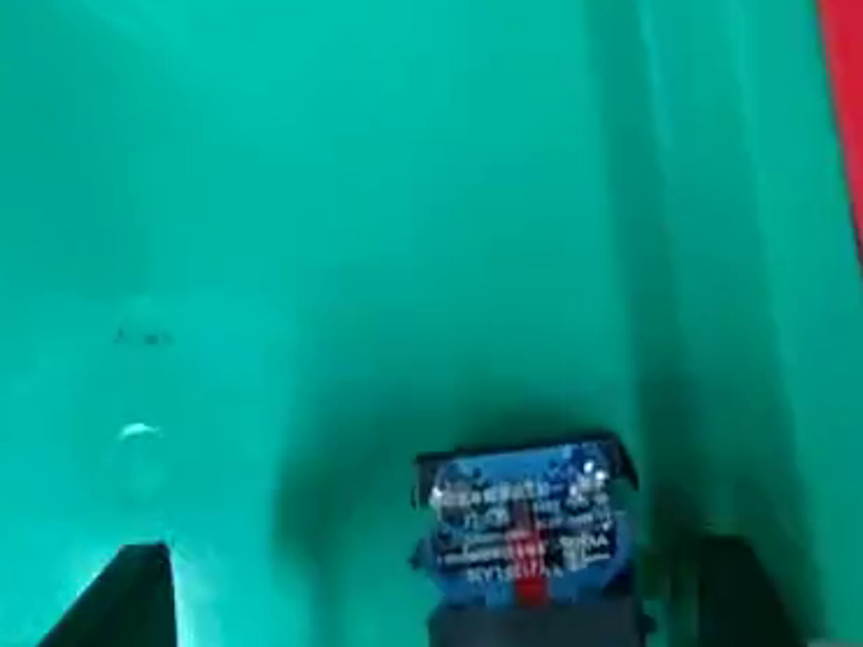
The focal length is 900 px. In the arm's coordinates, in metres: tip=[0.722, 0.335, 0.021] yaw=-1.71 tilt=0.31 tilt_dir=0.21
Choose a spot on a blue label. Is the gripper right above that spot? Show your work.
Blue label: at (526, 564)
Spot straight below the gripper: (444, 547)
Offset right in the picture ≈ 0.016 m
Offset up in the picture ≈ 0.000 m
Picture right, in the arm's axes = (cos(yaw), sin(yaw)) = (cos(-1.71), sin(-1.71)) = (-0.139, -0.990)
Picture up, in the arm's axes = (-sin(yaw), cos(yaw)) = (0.990, -0.139)
Move = offset right × picture right + offset up × picture up = 0.016 × (-0.139, -0.990) + 0.000 × (0.990, -0.139) = (-0.002, -0.016) m
New position = tip + move = (0.722, 0.335) + (-0.002, -0.016) = (0.720, 0.319) m
Length of the move = √((-0.002)² + (-0.016)²) = 0.016 m
Lined up (within 0.02 m)? 0.016 < 0.02, so yes
